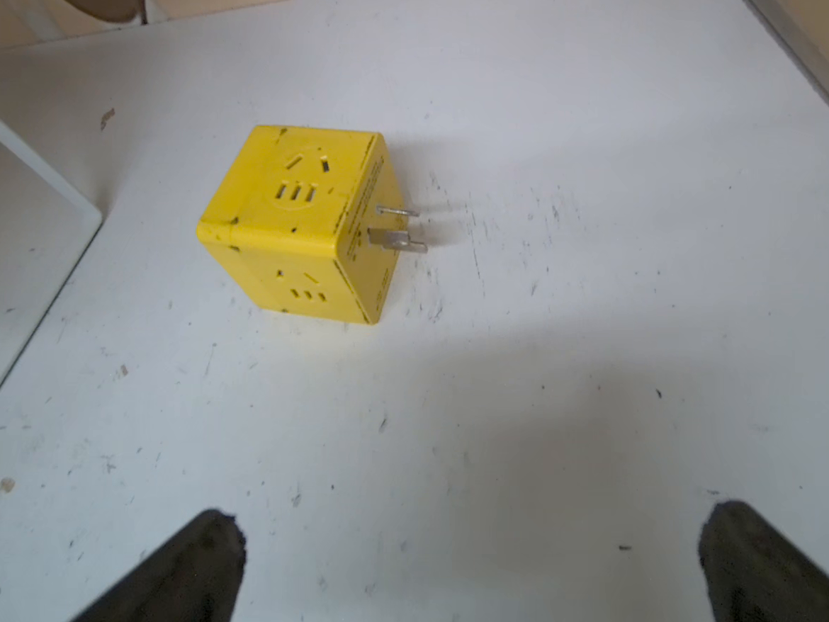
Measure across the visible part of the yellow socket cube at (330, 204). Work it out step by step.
Real span ≈ 8.9 cm
Endpoints: (268, 309), (373, 133)
Span in pixels = √((373 − 268)² + (309 − 133)²) = 205 px
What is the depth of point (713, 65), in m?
0.301
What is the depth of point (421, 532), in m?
0.174
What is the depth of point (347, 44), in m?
0.349
